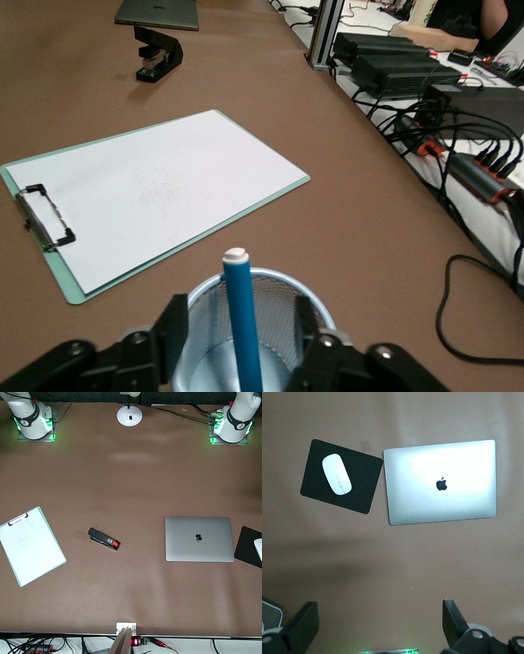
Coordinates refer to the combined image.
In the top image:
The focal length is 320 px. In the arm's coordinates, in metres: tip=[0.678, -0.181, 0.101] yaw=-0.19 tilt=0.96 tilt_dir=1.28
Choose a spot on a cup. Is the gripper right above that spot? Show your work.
Cup: pixel (275, 285)
Going straight down, the gripper lands at: (240, 326)
Error right in the picture ≈ 0.021 m
Error up in the picture ≈ 0.028 m
Picture right, in the arm's axes = (cos(yaw), sin(yaw)) = (cos(-0.19), sin(-0.19)) = (0.982, -0.189)
Picture up, in the arm's axes = (-sin(yaw), cos(yaw)) = (0.189, 0.982)
Move = error right · picture right + error up · picture up = 0.021 · (0.982, -0.189) + 0.028 · (0.189, 0.982) = (0.026, 0.024) m
Target = tip + move = (0.678, -0.181) + (0.026, 0.024) = (0.704, -0.157) m
Length of the move = √(0.026² + 0.024²) = 0.035 m
Lined up (within 0.02 m)? 0.035 ≥ 0.02, so no
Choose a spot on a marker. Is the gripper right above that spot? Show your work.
Marker: pixel (244, 327)
Going straight down, the gripper lands at: (240, 326)
Error right in the picture ≈ 0.002 m
Error up in the picture ≈ 0.000 m
Picture right, in the arm's axes = (cos(yaw), sin(yaw)) = (cos(-0.19), sin(-0.19)) = (0.982, -0.189)
Picture up, in the arm's axes = (-sin(yaw), cos(yaw)) = (0.189, 0.982)
Move = error right · picture right + error up · picture up = 0.002 · (0.982, -0.189) + 0.000 · (0.189, 0.982) = (0.002, 0.000) m
Target = tip + move = (0.678, -0.181) + (0.002, 0.000) = (0.680, -0.181) m
Length of the move = √(0.002² + 0.000²) = 0.002 m
Lined up (within 0.02 m)? 0.002 < 0.02, so yes
